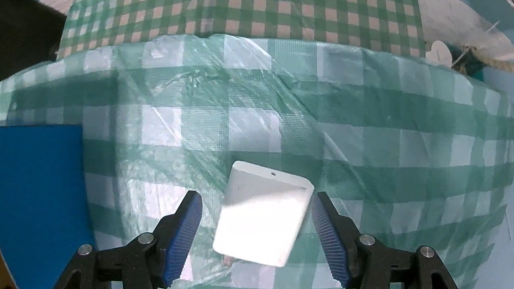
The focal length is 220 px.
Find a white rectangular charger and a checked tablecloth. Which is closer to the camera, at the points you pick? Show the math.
White rectangular charger: at (264, 217), depth ≈ 12.4 cm
Checked tablecloth: at (408, 159), depth ≈ 14.6 cm
Compare the depths: 12.4 < 14.6
Closer to the camera: white rectangular charger
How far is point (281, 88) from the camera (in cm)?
14.6
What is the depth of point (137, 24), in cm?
49.1
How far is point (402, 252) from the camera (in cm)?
6.6
